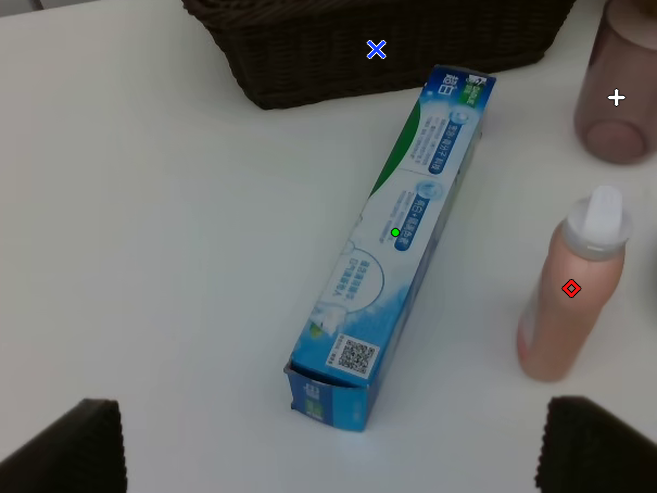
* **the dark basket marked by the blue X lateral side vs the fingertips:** right
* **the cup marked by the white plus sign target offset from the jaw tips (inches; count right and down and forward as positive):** 7, 0, 12
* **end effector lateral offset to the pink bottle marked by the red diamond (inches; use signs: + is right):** 4
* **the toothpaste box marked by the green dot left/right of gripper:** right
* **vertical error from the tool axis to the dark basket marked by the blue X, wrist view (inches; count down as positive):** -1
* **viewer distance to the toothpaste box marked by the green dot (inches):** 14
